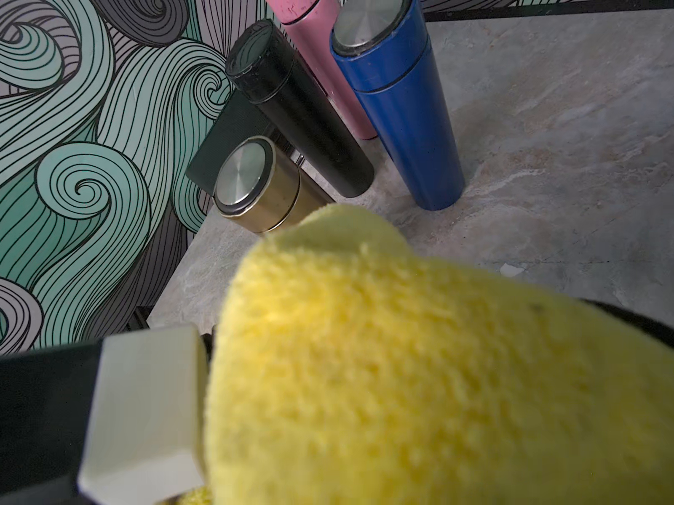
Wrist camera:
Which has the larger depth value, the spot at (227,43) or the spot at (36,274)?
The spot at (227,43).

Which object, the spot at (609,255) or the spot at (122,65), has more distance to the camera?
The spot at (122,65).

Can you tell how far the spot at (535,258) is from the camera, in cm? Round it.
Roughly 29 centimetres.

depth of the spot at (383,163)
(in cm) Round it.
Roughly 42 centimetres.

Tell me if the spot at (517,256) is nearer to the camera than 70 centimetres.
Yep.

How far from the spot at (609,255) is the spot at (122,65), in cm? Round it.
Roughly 74 centimetres.

Give me the direct distance from the spot at (517,256) to the spot at (227,43). (in cm) Round it.
Roughly 66 centimetres.

